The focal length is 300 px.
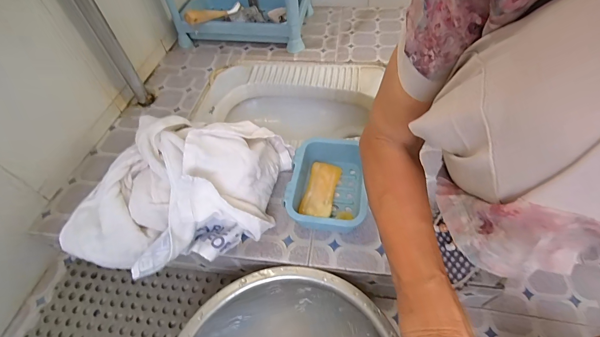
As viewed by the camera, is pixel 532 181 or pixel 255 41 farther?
pixel 255 41

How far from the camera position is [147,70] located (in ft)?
2.750

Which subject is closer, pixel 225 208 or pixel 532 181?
pixel 532 181

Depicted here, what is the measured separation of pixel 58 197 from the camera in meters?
0.599

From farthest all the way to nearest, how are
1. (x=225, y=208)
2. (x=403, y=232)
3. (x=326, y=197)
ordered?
1. (x=326, y=197)
2. (x=225, y=208)
3. (x=403, y=232)

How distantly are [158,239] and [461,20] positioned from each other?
47.0cm

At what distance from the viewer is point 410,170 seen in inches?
12.58

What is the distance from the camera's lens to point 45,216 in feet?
1.911

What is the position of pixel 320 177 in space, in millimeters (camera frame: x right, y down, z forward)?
(39, 16, 549)

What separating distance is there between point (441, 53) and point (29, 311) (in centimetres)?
77.0

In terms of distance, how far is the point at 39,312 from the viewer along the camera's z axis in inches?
21.94

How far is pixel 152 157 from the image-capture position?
1.628 feet

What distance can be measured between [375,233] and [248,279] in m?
0.215

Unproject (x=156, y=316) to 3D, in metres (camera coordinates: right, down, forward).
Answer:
(-0.252, 0.260, 0.543)

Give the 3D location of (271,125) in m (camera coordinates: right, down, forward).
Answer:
(-0.073, -0.112, 0.789)

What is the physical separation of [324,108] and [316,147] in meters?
0.271

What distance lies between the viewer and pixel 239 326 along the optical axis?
45.2 centimetres

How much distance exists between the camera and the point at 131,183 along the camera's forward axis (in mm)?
515

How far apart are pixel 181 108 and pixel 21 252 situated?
413mm

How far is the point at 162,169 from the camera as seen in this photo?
48.9 centimetres

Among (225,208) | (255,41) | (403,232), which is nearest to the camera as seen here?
(403,232)

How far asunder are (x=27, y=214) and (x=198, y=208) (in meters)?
0.374

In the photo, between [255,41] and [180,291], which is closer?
[180,291]
